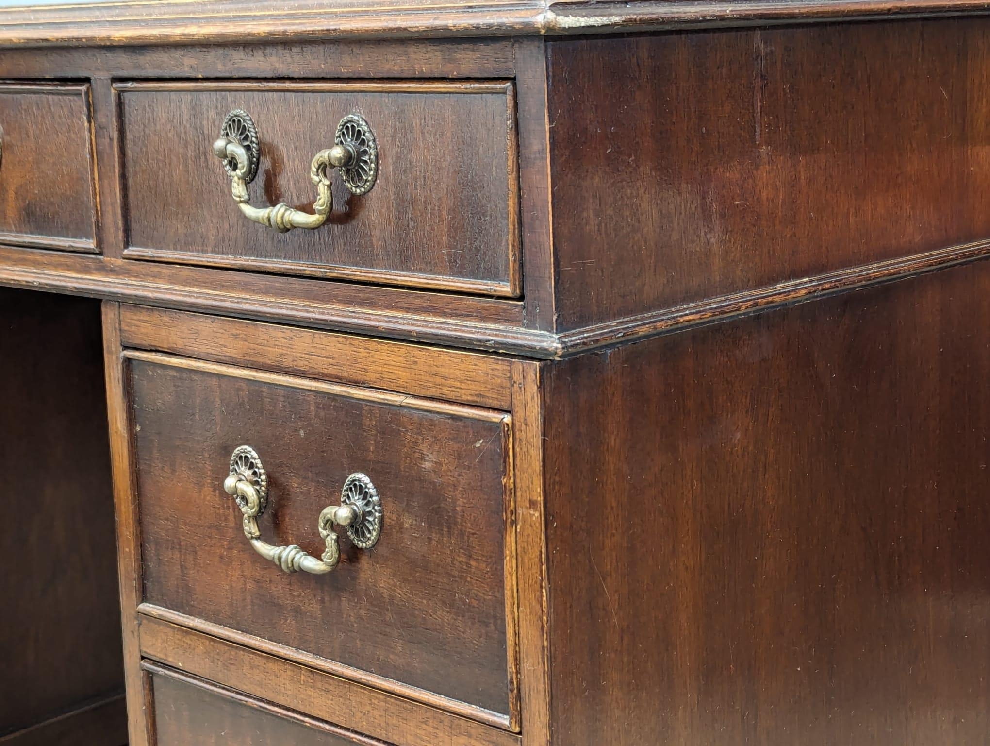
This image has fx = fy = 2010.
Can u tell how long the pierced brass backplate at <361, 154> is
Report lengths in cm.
About 4.1 cm.
